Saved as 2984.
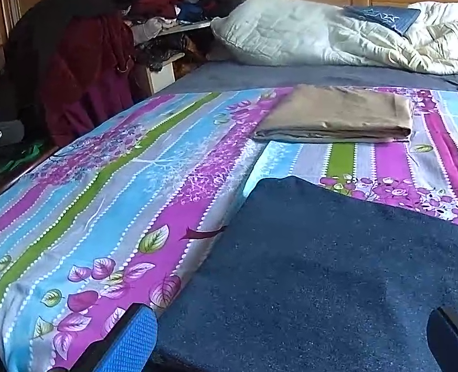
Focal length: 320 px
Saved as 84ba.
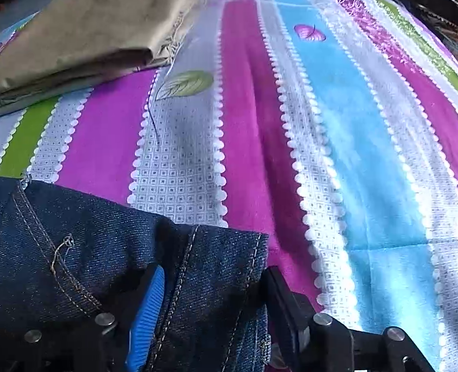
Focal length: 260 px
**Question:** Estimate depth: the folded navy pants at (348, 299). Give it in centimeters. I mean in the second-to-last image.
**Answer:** Maybe 23.9 cm.

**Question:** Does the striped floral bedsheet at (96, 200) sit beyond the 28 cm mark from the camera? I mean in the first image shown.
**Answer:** Yes

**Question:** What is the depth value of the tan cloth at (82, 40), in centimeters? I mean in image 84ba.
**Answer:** The camera is 20.0 cm from the tan cloth at (82, 40).

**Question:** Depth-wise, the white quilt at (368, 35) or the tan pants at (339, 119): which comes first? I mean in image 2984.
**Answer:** The tan pants are closest.

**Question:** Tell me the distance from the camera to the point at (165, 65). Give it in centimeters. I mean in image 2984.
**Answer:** The point at (165, 65) sits about 150.4 cm away.

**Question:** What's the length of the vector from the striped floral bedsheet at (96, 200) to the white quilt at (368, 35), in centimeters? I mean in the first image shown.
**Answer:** Around 115.6 cm.

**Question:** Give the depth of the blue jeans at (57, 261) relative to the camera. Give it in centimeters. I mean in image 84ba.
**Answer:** 10.6 cm from the camera.

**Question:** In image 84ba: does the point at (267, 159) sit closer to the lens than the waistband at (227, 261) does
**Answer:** No

